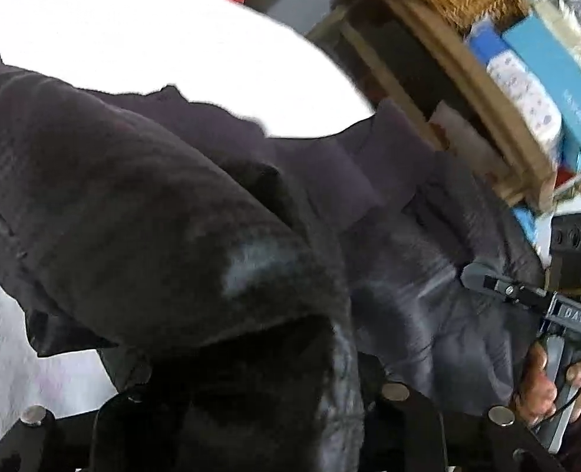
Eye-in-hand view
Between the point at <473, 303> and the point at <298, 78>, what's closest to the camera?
The point at <473, 303>
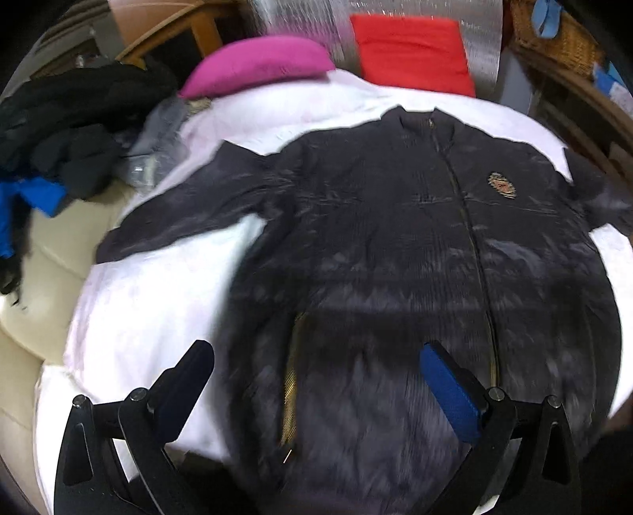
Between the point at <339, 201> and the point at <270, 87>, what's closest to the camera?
The point at <339, 201>
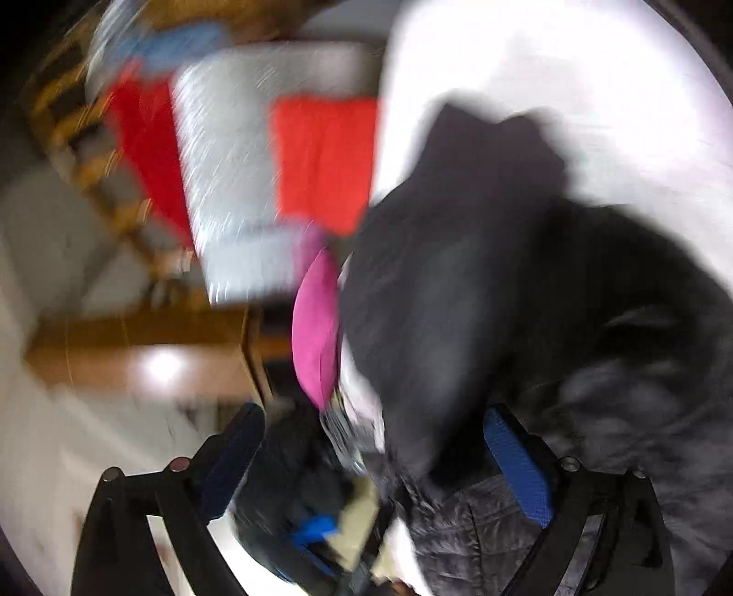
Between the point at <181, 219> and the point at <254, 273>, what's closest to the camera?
The point at <181, 219>
